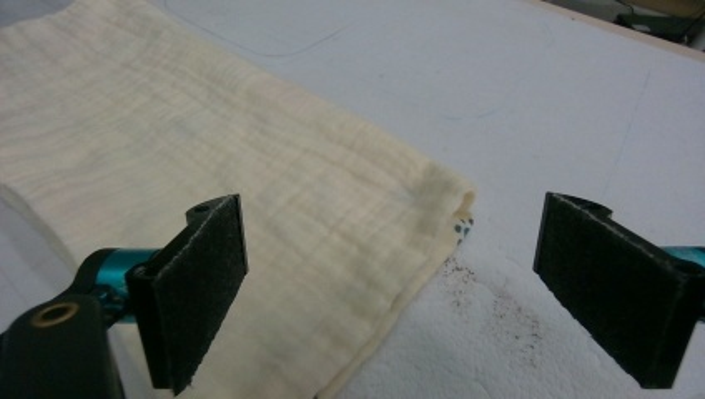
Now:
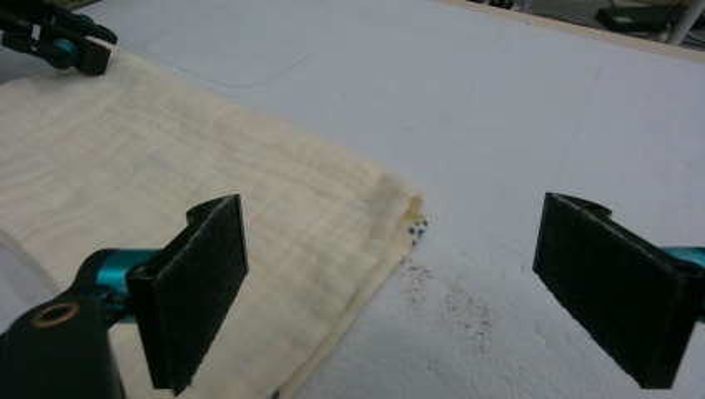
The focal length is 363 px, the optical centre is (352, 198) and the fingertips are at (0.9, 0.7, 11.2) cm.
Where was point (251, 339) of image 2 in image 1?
[288, 334]
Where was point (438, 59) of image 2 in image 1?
[480, 47]
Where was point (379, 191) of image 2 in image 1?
[425, 182]
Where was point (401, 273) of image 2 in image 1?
[444, 273]
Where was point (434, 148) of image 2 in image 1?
[480, 142]
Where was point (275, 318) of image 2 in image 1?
[312, 312]
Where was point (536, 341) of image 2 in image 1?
[589, 359]
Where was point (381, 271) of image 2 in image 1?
[428, 270]
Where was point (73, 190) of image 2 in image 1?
[89, 150]
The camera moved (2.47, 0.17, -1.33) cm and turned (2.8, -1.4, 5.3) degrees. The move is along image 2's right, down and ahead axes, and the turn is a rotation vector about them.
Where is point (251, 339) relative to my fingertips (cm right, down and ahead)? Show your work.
In image 1: (288, 334)
Lens distortion: small
Corrected for the turn = (288, 334) rotated by (-2.8, 1.4, -5.3) degrees = (310, 359)
Shift in x = 310 − 251 = 59 px
Pixels from centre = 310 − 352 = -42 px
Depth = (focal length × move right − pixels from centre × move ahead) / shift = (363 × 2.47 − (-42) × (-1.33)) / 59 = (896.61 − 55.86) / 59 = 840.75 / 59 = 14.2 cm
Right of the camera = (x − centre x) × depth / focal length = (251 − 352) × 14.2 / 363 = -4.0 cm
Down from the camera = (y − centre y) × depth / focal length = (339 − 198) × 14.2 / 363 = 5.5 cm
From the fingertips = (right, down, depth) − fingertips = (-4.0, 5.5, 14.2) − (0.9, 0.7, 11.2) = (-4.9, 4.8, 3.0) cm
Between the fingers? no
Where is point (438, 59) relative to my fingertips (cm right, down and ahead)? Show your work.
In image 1: (480, 47)
Lens distortion: small
Corrected for the turn = (480, 47) rotated by (-2.8, 1.4, -5.3) degrees = (474, 55)
Shift in x = 474 − 438 = 36 px
Pixels from centre = 474 − 352 = 122 px
Depth = (focal length × move right − pixels from centre × move ahead) / shift = (363 × 2.47 − 122 × (-1.33)) / 36 = (896.61 − (-162.26)) / 36 = 1058.87 / 36 = 29.4 cm
Right of the camera = (x − centre x) × depth / focal length = (438 − 352) × 29.4 / 363 = 7.0 cm
Down from the camera = (y − centre y) × depth / focal length = (59 − 198) × 29.4 / 363 = -11.3 cm
From the fingertips = (right, down, depth) − fingertips = (7.0, -11.3, 29.4) − (0.9, 0.7, 11.2) = (6.1, -12.0, 18.2) cm
Between the fingers? no
